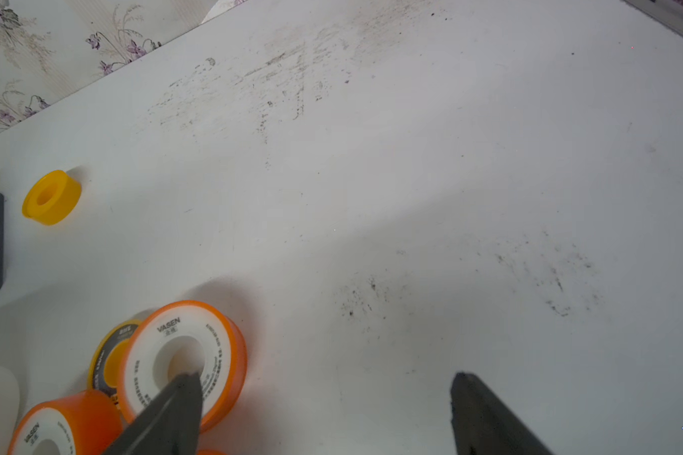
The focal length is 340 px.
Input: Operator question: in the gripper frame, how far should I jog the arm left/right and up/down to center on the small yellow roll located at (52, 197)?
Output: The sideways and vertical offset from the gripper's axis to the small yellow roll located at (52, 197) is 11.1 inches left and 2.7 inches down.
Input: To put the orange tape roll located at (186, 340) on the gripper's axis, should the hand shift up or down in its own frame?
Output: For pointing at the orange tape roll located at (186, 340), the required vertical shift in the gripper's frame is down.
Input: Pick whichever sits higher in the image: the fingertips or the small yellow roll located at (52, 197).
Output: The small yellow roll located at (52, 197) is higher in the image.
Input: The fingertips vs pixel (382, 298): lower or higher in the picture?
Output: The fingertips are lower in the picture.
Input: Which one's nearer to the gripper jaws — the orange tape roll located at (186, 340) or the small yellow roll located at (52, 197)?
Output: The jaws are nearer to one of the orange tape roll located at (186, 340) and the small yellow roll located at (52, 197), namely the orange tape roll.
